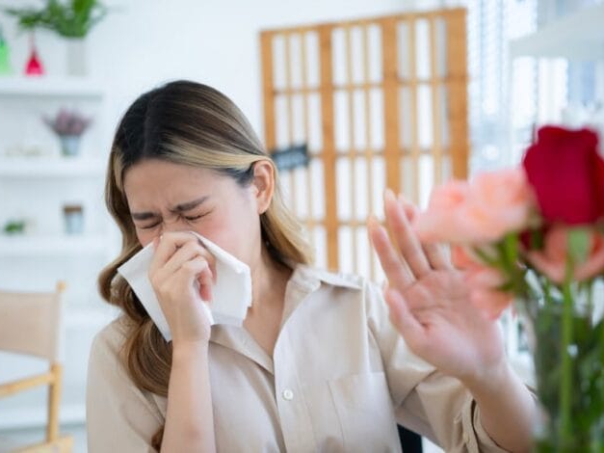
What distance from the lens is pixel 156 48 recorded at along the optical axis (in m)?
3.49

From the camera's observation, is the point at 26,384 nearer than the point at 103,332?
No

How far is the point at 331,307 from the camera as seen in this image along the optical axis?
4.07 ft

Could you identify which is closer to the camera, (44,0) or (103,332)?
(103,332)

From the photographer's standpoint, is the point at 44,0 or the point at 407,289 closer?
the point at 407,289

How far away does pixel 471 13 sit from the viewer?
10.7ft

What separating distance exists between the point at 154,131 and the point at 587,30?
1.20 meters

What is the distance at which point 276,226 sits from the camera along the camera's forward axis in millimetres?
1305

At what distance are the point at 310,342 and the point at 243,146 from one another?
0.37m

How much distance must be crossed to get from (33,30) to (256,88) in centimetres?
113

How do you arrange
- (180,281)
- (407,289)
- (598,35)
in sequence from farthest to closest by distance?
(598,35) → (180,281) → (407,289)

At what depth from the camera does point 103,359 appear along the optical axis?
3.65ft

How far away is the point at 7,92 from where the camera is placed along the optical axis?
311 centimetres

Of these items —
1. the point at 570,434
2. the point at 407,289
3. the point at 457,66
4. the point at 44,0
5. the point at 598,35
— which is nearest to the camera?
the point at 570,434

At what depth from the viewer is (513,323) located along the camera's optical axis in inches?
82.2

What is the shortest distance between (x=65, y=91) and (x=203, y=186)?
2301 millimetres

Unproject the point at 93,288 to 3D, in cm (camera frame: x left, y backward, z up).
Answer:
(109, -348, -33)

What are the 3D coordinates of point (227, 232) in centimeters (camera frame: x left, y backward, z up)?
(12, -111, -1)

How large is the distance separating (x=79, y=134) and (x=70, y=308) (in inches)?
33.3

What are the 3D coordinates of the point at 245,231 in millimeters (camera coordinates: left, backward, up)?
(100, -1157, -9)

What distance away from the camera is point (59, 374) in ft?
6.17

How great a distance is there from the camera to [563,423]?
447mm

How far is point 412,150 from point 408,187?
12.0 inches
